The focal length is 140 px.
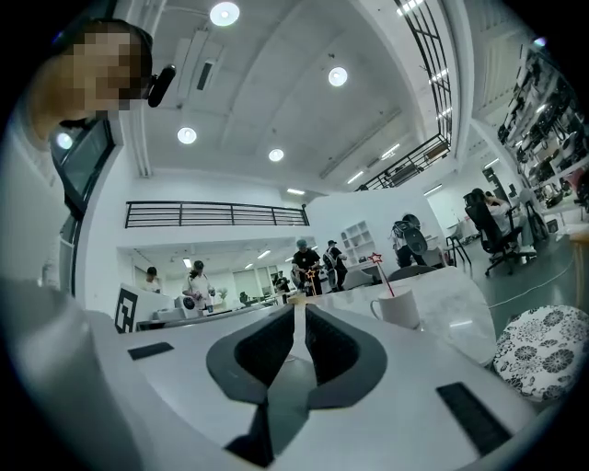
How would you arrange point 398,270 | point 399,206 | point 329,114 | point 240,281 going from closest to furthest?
point 398,270
point 399,206
point 329,114
point 240,281

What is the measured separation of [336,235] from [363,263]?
1270 mm

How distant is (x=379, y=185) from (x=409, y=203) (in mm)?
2242

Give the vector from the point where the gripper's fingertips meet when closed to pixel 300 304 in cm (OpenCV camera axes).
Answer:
(3.2, 43.8, 85.6)

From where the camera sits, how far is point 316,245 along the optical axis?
17.710 feet

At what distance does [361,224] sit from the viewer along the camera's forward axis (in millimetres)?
3806

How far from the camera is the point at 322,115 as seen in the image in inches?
156.22

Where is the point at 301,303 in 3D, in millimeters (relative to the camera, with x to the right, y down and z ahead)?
(33, 496, 986)

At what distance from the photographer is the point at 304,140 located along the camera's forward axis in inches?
190.44

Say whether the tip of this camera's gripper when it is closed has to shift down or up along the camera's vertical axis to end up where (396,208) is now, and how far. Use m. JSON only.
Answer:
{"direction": "up", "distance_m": 0.809}

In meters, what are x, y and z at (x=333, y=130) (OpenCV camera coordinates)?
(1.443, -4.224, 4.609)

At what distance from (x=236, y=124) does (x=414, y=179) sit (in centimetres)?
603.2

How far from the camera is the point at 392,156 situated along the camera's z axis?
553.8 centimetres

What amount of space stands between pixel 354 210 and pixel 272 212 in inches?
105.66

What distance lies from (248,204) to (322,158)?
4147 millimetres

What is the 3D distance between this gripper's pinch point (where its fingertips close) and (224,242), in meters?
4.031

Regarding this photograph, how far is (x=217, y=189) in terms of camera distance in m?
4.017

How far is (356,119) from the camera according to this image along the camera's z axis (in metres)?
4.187

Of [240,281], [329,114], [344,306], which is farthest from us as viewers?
[240,281]

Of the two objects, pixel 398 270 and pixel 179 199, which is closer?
pixel 398 270

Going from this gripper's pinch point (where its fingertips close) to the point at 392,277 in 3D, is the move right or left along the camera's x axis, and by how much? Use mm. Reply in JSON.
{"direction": "right", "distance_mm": 914}

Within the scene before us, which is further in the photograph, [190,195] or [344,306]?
[190,195]

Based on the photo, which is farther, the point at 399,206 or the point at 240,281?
the point at 240,281

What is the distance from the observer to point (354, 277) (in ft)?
6.575

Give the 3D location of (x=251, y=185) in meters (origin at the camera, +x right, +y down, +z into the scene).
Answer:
(-1.673, -1.913, 4.833)

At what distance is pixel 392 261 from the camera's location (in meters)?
3.194

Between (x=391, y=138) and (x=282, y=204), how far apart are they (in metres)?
5.901
